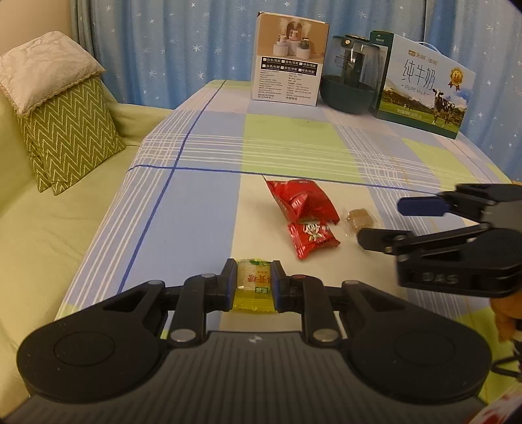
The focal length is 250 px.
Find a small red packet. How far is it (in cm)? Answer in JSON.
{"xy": [312, 236], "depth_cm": 18.7}
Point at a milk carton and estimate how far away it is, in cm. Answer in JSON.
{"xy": [424, 88], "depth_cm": 40.5}
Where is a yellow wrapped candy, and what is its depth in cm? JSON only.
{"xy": [253, 287], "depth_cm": 13.3}
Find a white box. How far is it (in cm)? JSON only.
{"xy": [287, 62], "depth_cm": 40.7}
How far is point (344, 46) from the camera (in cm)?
37.6
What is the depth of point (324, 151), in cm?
31.7
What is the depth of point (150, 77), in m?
0.902
